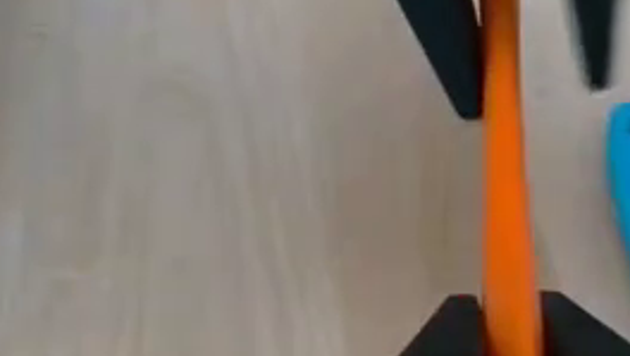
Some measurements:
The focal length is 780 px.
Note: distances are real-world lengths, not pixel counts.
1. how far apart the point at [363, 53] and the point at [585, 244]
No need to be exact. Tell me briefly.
The distance is about 3 in.
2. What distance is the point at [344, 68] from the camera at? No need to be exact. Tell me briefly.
About 8 in.
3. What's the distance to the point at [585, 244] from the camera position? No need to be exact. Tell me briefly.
I'd say 6 in.
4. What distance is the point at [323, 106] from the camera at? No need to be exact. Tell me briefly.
Maybe 8 in.
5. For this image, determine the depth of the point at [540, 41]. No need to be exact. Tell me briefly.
Looks like 8 in.
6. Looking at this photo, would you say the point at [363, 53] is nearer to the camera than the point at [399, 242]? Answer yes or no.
no
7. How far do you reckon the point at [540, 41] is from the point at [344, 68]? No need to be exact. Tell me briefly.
Roughly 2 in.
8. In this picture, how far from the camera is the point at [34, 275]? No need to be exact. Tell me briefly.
Looks like 8 in.
